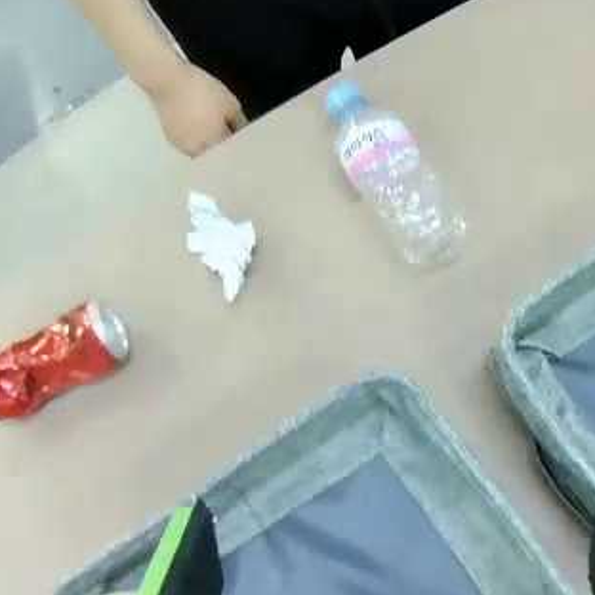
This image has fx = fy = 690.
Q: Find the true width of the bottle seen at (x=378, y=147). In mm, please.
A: About 54 millimeters
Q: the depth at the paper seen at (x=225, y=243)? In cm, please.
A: About 51.6 centimeters
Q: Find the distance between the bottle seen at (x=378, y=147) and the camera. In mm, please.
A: About 497 millimeters
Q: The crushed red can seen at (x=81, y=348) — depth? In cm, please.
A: About 48.5 centimeters
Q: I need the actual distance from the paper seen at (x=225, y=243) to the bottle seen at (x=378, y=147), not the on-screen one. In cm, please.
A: About 13.5 centimeters
